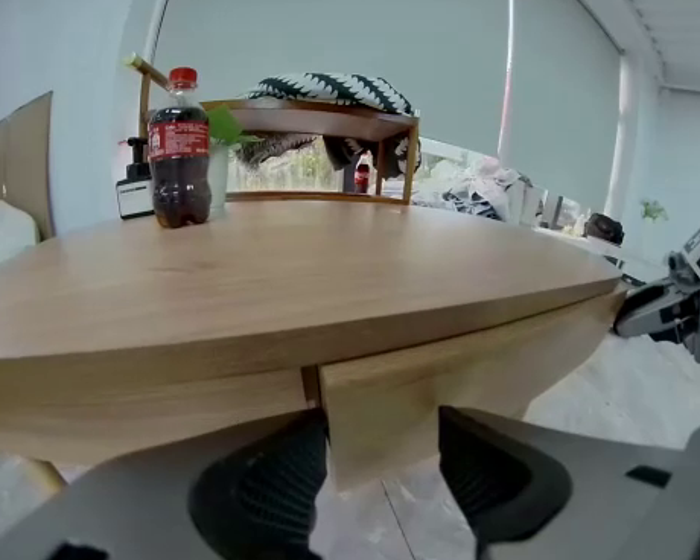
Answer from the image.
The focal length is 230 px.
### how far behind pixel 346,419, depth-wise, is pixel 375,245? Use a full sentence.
The depth of pixel 375,245 minus the depth of pixel 346,419 comes out to 0.077 m.

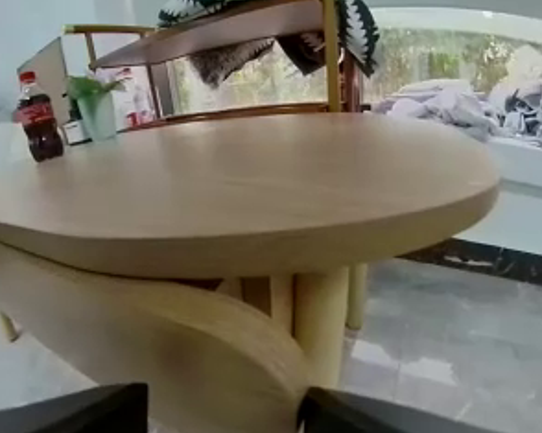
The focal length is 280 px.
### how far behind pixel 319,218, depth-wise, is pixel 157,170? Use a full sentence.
The depth of pixel 157,170 minus the depth of pixel 319,218 comes out to 0.064 m.

